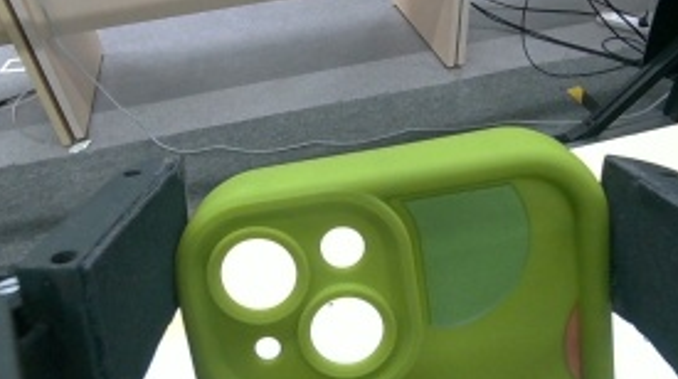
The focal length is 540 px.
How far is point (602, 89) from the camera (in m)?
1.60
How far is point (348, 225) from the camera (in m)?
0.09
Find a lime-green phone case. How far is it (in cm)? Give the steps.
Position in the image: (393, 269)
Edge pixels: (178, 285), (607, 285)
Size in the image = 607 - 178 = 429 px
Physical size: about 7.4 cm
Distance from the camera = focal length * physical size / size in the image = 540 * 7.4 / 429 = 9.3 cm
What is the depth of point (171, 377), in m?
0.28
